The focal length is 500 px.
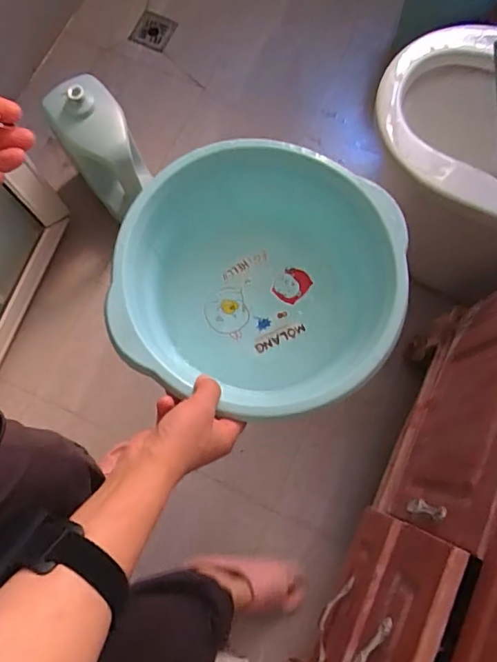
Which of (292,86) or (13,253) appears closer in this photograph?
(13,253)

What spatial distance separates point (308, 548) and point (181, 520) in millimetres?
278

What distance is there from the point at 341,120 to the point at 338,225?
79.0cm

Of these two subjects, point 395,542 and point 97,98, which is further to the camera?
point 97,98

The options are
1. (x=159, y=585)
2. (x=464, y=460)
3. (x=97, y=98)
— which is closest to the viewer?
(x=464, y=460)

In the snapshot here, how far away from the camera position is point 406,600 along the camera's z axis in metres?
0.549

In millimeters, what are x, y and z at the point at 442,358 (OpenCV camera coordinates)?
(351, 49, 903)

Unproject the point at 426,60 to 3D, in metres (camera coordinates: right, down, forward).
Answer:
(0.314, -0.478, 0.882)

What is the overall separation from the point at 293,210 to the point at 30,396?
0.860 m

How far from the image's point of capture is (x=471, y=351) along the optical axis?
2.591ft

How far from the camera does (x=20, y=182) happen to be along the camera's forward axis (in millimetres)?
988

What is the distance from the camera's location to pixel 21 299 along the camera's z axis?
1155mm

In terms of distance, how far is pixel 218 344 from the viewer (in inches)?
21.97

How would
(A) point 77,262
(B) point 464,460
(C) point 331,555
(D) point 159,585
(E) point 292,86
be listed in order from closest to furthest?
(B) point 464,460, (D) point 159,585, (C) point 331,555, (A) point 77,262, (E) point 292,86

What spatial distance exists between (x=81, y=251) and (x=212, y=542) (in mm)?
762

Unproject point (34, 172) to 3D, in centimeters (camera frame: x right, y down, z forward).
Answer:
(-43.8, -32.4, 102.3)

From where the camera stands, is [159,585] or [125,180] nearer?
[159,585]

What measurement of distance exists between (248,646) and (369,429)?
0.562m

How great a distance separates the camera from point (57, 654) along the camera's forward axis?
0.255 meters

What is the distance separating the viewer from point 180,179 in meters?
0.520

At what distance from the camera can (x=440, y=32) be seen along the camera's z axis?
0.859 metres

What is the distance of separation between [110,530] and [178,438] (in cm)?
8.4

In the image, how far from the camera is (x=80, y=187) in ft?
4.133
